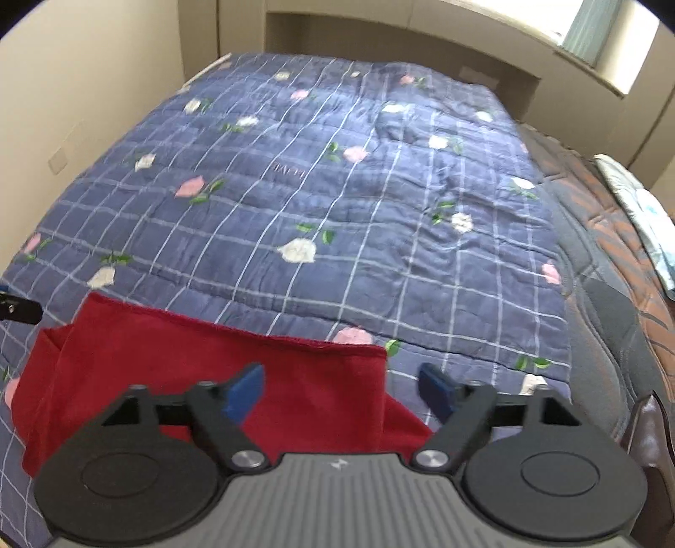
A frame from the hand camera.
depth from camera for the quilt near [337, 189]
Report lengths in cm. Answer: 47.9 cm
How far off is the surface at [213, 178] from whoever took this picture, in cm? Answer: 46.1 cm
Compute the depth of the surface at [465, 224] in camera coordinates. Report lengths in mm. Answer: 459 mm
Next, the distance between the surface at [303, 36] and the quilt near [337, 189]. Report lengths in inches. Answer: 66.1 in
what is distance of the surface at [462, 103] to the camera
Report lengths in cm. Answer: 71.7 cm
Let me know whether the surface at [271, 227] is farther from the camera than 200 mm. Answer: yes
